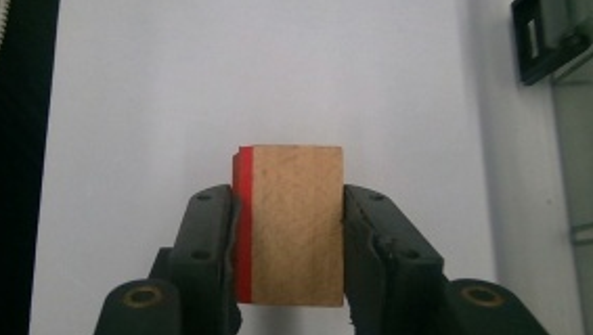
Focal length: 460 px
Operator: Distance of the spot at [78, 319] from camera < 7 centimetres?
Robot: Nope.
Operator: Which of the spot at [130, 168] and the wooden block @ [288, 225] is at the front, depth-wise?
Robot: The wooden block @ [288, 225].
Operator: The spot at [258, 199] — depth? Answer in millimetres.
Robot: 86 millimetres.
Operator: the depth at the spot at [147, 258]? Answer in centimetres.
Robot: 13.4 centimetres.
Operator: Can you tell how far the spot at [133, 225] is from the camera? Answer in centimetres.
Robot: 13.6 centimetres.
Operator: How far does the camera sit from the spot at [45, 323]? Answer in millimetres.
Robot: 128 millimetres.
